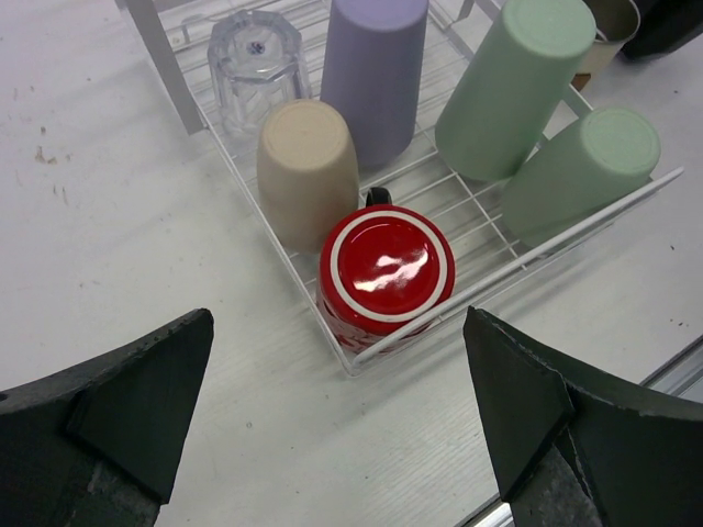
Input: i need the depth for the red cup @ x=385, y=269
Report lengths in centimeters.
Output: 25.2 centimeters.
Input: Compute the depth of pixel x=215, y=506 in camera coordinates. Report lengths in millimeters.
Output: 321 millimeters.
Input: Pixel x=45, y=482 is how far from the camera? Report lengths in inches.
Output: 2.9 inches.
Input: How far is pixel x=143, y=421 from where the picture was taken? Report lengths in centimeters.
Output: 10.4 centimeters.
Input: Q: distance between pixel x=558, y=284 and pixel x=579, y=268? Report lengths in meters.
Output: 0.029 meters.
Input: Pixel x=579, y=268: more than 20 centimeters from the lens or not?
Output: Yes.
